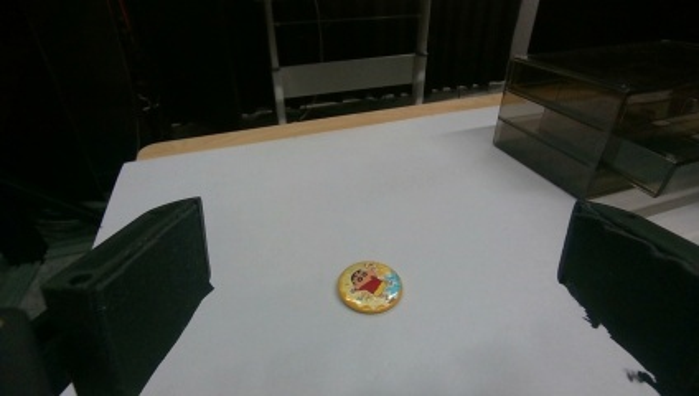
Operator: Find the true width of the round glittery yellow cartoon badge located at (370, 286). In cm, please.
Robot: I'd put it at 4.2 cm.
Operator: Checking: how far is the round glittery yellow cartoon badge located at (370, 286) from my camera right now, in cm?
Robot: Maybe 24.3 cm.
